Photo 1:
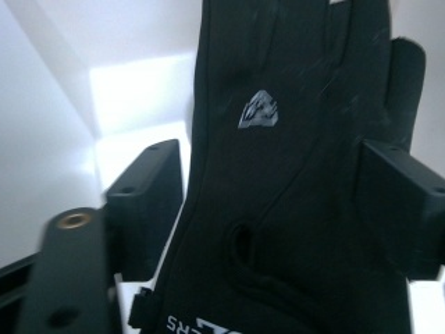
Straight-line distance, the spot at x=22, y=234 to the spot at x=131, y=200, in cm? 16.9
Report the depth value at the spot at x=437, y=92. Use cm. 22.1
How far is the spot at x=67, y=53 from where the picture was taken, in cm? 24.2
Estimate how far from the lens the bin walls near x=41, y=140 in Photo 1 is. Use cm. 22.2
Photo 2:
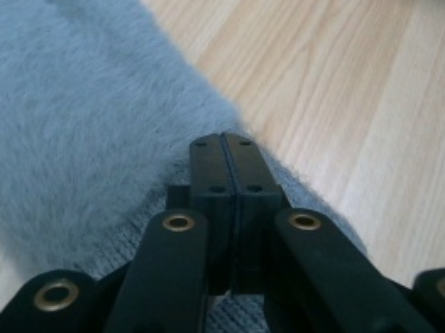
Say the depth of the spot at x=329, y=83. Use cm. 16.6
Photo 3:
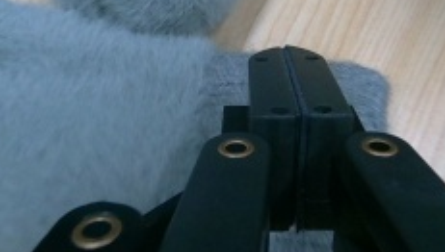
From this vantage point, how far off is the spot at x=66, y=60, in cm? 15.7
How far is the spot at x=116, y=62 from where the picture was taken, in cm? 15.7
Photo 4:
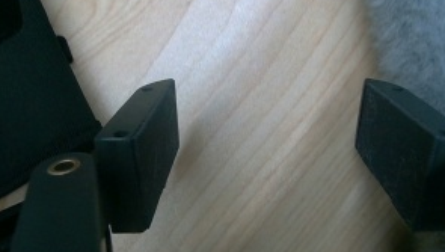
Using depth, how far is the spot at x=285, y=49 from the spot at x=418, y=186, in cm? 6.7
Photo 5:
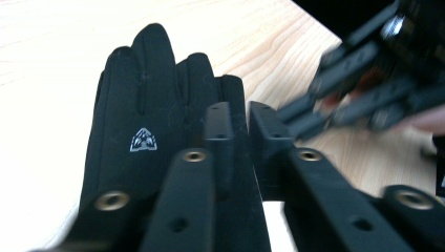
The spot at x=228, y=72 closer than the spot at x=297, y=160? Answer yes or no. No
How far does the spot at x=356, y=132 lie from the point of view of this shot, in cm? 25.2
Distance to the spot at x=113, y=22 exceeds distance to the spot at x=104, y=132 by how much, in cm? 7.4
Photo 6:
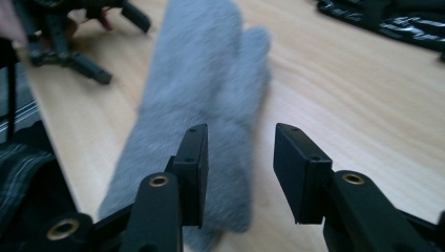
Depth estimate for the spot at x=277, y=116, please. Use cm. 21.0
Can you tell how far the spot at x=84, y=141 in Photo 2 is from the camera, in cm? 12.0
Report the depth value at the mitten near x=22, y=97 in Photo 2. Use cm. 12.1
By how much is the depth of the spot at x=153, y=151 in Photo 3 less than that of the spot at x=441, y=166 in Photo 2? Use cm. 2.8
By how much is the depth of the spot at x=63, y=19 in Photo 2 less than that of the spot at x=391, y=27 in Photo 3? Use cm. 3.8
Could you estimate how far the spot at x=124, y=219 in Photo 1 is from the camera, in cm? 7.8
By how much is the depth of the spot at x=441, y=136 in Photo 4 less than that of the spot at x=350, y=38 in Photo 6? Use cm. 18.8
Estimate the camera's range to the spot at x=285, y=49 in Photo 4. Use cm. 11.9
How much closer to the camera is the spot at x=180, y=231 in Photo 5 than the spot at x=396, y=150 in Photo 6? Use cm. 12.6
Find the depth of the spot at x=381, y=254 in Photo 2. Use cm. 14.2
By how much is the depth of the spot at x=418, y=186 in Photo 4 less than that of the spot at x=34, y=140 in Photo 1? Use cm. 15.1
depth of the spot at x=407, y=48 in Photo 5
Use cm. 13.3
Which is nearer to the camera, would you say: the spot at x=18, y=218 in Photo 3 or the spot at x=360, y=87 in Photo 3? spot at x=18, y=218 in Photo 3
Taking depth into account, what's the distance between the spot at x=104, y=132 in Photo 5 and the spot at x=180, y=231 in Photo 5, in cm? 10.7
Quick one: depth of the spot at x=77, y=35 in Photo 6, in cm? 33.0
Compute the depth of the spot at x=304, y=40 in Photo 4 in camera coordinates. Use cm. 11.9
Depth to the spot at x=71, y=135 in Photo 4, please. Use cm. 10.9
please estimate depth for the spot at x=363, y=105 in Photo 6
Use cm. 20.4
